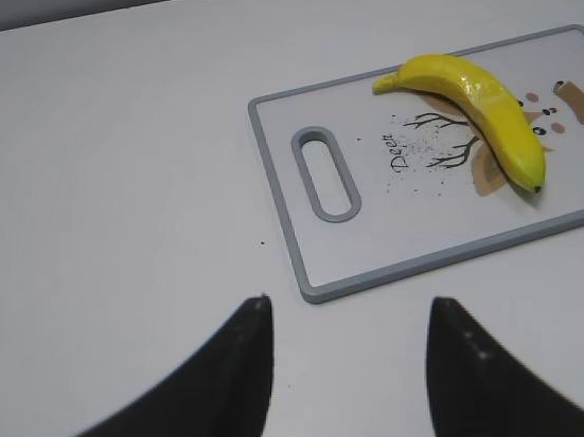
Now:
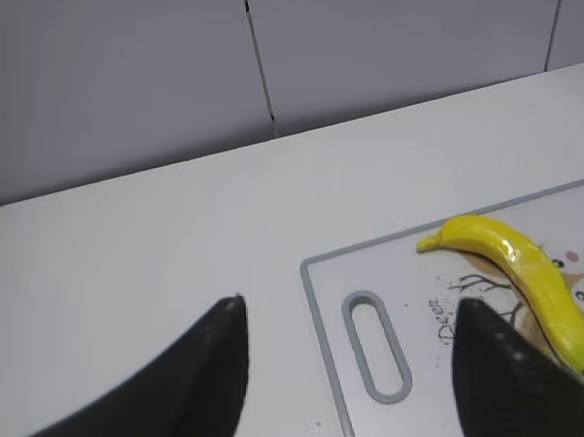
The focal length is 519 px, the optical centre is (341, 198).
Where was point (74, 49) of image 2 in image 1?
out of view
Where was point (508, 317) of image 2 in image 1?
[462, 150]
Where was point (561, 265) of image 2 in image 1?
[520, 104]
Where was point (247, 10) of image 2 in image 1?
out of view
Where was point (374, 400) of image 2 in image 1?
[321, 220]
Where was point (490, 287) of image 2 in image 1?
[446, 124]
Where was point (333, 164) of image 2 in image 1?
[288, 14]
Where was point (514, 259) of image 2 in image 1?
[473, 92]
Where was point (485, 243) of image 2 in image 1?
[445, 80]
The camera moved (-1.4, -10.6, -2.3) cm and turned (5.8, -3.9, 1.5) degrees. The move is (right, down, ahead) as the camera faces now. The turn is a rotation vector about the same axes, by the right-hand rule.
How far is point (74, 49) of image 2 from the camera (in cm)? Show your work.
In image 1: out of view, so can't triangulate
Estimated depth ≈ 55.6 cm
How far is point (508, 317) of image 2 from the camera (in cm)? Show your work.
In image 1: (462, 150)
Lens distortion: small
Corrected for the turn = (462, 150) rotated by (-5.8, 3.9, -1.5) degrees = (499, 199)
Shift in y = 199 − 317 = -118 px
Pixels from centre = 199 − 198 = 1 px
Depth = (focal length × move down − pixels from centre × move ahead) ÷ shift = (519 × (-10.6) − 1 × (-2.3)) ÷ (-118) = (-5501.4 − (-2.3)) ÷ (-118) = -5499.1 ÷ (-118) = 46.6 cm
